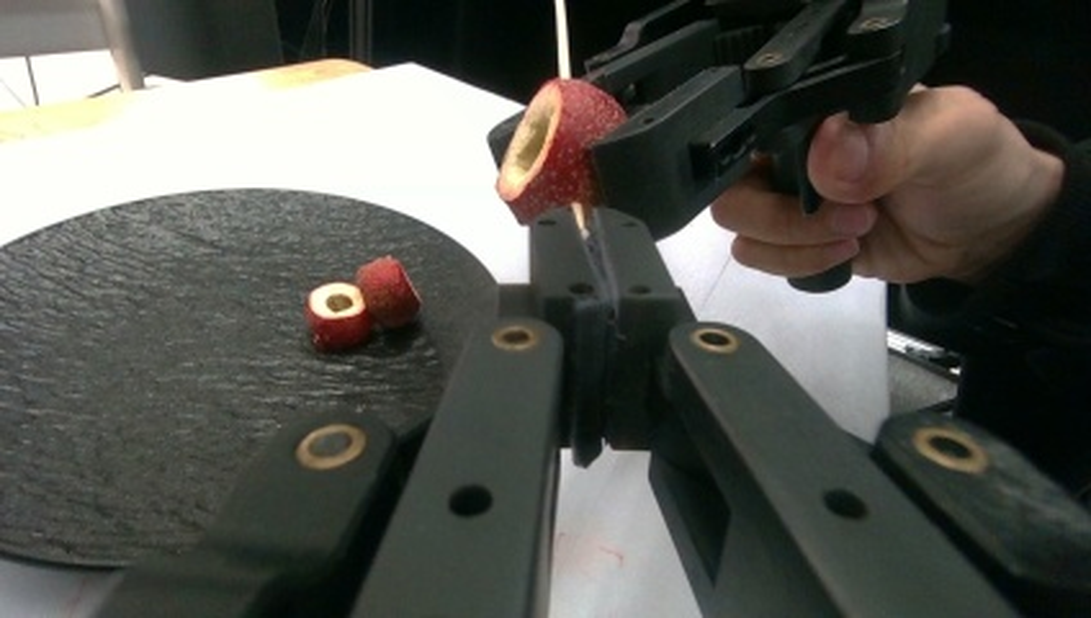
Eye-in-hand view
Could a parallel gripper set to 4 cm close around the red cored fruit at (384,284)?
yep
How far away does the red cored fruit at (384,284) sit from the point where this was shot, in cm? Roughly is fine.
23
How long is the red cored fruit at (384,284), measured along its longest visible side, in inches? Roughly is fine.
1
